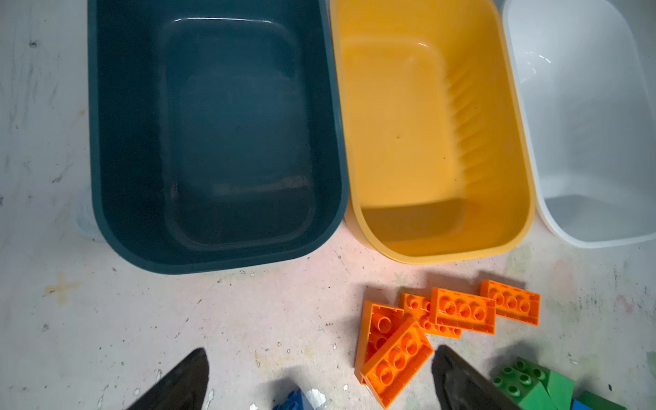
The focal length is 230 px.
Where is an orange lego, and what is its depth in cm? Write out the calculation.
Location: (518, 302)
Opposite edges: (480, 293), (539, 310)
Apparent size = √((539 - 480)² + (310 - 293)²) = 61 px
Physical size ≈ 6.8 cm
Depth = focal length · physical size / apparent size = 230 · 6.8 / 61 = 25.6 cm
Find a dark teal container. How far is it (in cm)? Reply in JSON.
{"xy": [219, 180], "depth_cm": 21.6}
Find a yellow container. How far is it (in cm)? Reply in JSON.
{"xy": [442, 192], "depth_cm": 25.3}
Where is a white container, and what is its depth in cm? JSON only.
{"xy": [584, 70], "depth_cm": 26.1}
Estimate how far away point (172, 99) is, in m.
0.218
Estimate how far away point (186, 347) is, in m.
0.198
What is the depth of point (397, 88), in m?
0.258
